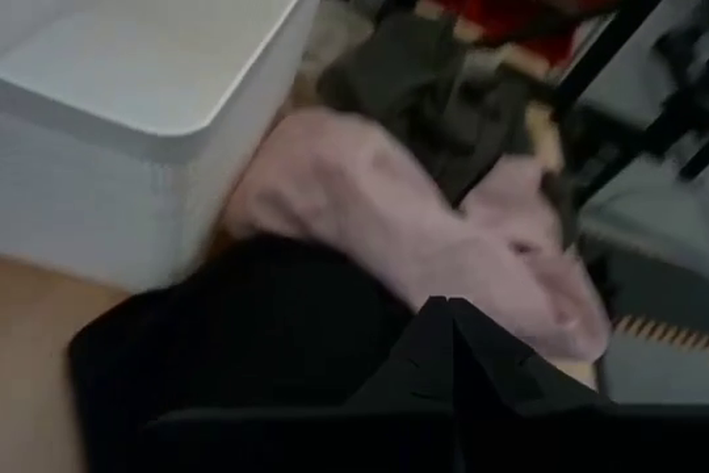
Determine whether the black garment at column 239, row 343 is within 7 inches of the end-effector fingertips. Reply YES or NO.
NO
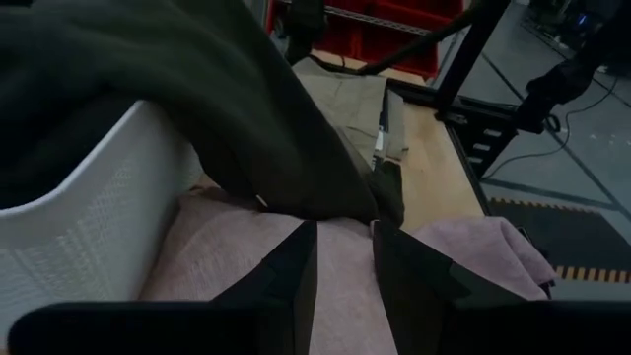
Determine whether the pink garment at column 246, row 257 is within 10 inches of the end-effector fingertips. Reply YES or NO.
YES
